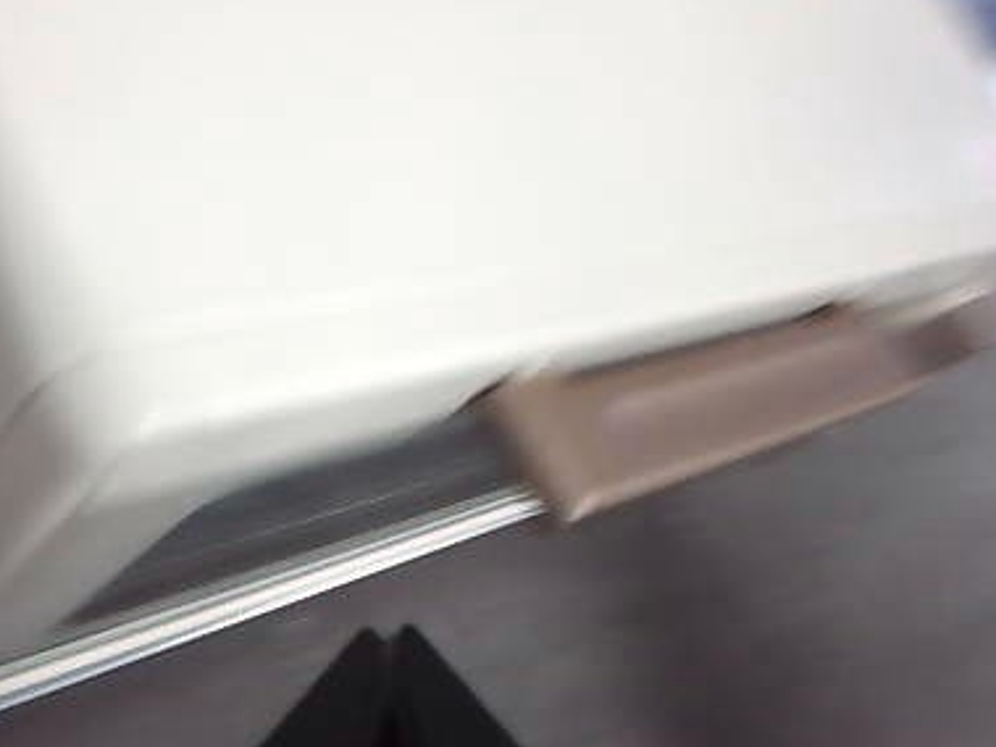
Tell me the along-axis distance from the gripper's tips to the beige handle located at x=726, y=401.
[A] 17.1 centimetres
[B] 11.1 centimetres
B
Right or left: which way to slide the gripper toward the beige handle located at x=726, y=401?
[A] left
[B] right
B
